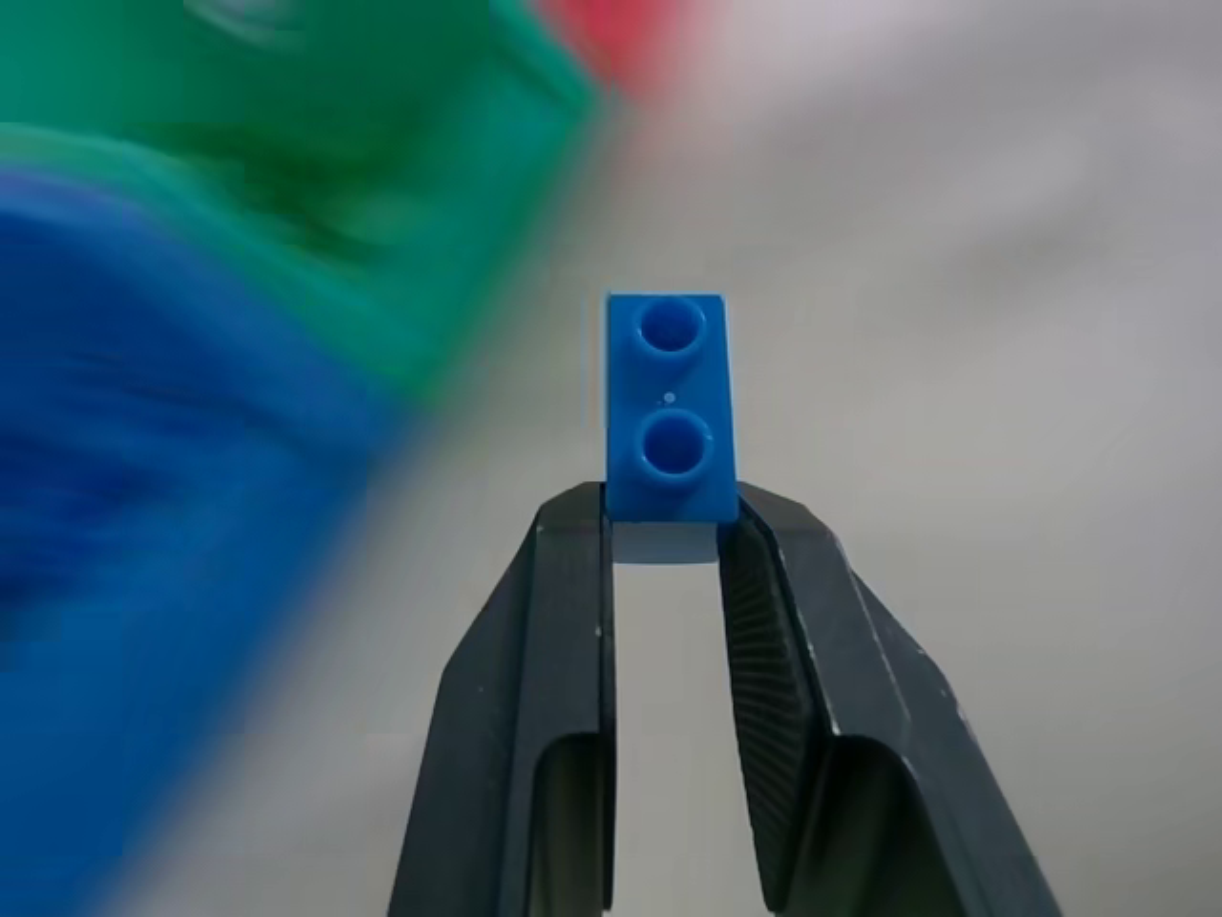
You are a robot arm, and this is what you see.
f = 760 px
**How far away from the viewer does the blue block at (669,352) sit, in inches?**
3.6 inches

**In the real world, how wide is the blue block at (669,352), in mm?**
14 millimeters

